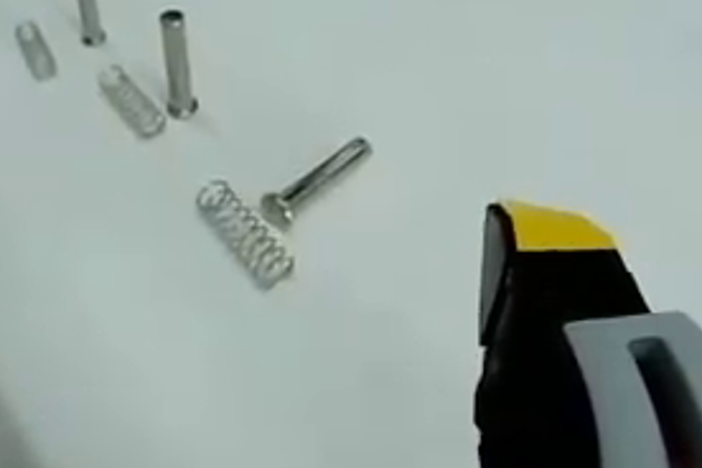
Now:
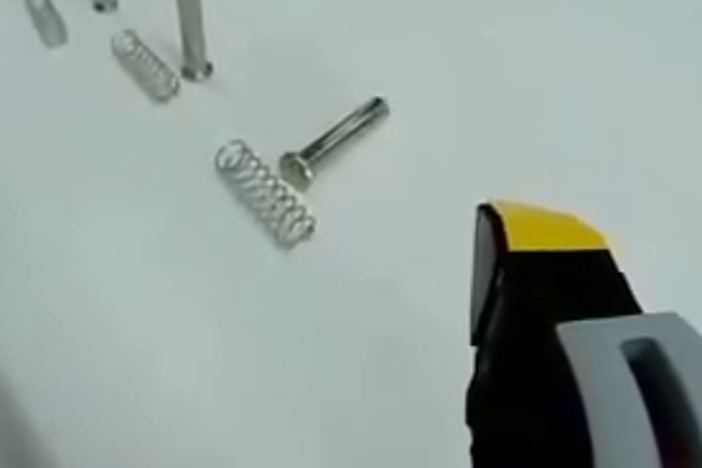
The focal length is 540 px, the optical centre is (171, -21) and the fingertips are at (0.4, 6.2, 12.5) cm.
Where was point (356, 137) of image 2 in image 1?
[338, 177]
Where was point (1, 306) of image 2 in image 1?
out of view
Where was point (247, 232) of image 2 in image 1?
[228, 272]
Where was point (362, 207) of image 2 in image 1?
[344, 246]
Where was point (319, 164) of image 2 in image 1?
[300, 204]
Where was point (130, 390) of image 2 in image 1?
[116, 419]
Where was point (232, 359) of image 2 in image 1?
[212, 393]
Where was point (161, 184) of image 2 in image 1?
[145, 223]
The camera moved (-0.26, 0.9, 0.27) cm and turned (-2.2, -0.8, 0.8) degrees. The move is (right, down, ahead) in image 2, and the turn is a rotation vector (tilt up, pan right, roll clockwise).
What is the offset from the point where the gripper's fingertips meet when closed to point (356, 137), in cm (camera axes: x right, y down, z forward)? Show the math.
Match in image 1: (338, 177)
Lens distortion: too large to triangulate
Depth ≈ 22.0 cm
Right of the camera ≈ 8.1 cm
Down from the camera ≈ 6.9 cm
From the fingertips = (right, down, depth) - fingertips = (8.1, 6.9, 22.0) - (0.4, 6.2, 12.5) = (7.7, 0.7, 9.5) cm
Between the fingers? no
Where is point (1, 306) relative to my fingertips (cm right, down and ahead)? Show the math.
Match in image 1: out of view, so can't triangulate
Depth ≈ 16.2 cm
Right of the camera ≈ -6.2 cm
Down from the camera ≈ 11.8 cm
From the fingertips = (right, down, depth) - fingertips = (-6.2, 11.8, 16.2) - (0.4, 6.2, 12.5) = (-6.6, 5.6, 3.7) cm
Between the fingers? no
